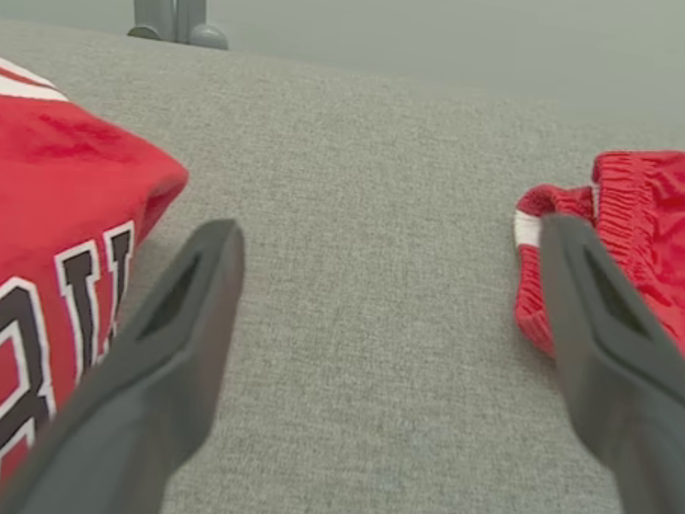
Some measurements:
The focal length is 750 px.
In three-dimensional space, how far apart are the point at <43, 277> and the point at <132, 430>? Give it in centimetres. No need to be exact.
12 centimetres
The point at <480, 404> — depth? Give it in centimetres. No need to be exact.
25 centimetres
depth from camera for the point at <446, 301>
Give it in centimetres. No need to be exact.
28 centimetres
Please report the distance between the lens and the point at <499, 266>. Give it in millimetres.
300 millimetres
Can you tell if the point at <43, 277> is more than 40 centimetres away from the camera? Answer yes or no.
no
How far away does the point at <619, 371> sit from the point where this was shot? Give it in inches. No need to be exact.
3 inches
